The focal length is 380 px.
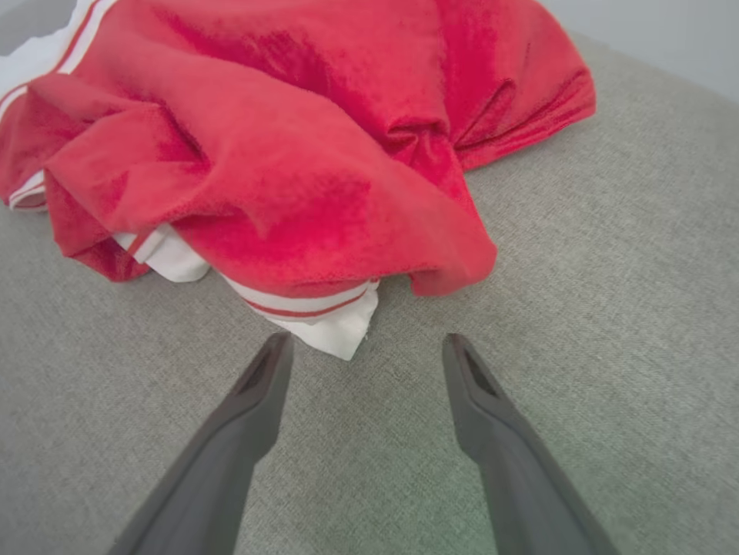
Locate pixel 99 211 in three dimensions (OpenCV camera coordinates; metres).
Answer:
(-0.085, -0.021, 0.119)

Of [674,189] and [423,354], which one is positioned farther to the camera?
[674,189]

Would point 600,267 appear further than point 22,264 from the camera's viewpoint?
No

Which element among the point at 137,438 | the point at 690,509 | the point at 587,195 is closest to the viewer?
the point at 690,509

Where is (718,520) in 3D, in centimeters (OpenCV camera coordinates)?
(11.6, 8.0, 11.6)

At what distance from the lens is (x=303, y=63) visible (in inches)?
6.19

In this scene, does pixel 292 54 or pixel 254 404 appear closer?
pixel 254 404

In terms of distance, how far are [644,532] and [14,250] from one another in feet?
1.058

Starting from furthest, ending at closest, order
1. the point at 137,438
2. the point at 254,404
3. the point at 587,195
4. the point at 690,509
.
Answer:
the point at 587,195 → the point at 137,438 → the point at 690,509 → the point at 254,404

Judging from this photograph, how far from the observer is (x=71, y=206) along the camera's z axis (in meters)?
0.143

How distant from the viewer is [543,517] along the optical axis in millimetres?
59

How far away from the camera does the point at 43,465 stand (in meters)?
0.152

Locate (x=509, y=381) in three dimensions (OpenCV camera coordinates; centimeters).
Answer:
(5.4, 4.0, 14.3)

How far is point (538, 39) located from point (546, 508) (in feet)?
0.599

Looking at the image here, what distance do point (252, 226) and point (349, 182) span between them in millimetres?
30

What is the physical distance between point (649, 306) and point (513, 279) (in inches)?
2.15

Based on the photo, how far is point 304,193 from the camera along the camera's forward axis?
0.096 metres

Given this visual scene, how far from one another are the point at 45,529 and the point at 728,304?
0.969ft

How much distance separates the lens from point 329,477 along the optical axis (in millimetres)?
134

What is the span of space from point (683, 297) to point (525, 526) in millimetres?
144

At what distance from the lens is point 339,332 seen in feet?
0.478

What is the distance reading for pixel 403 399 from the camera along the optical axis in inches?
5.64

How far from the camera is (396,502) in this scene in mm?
128
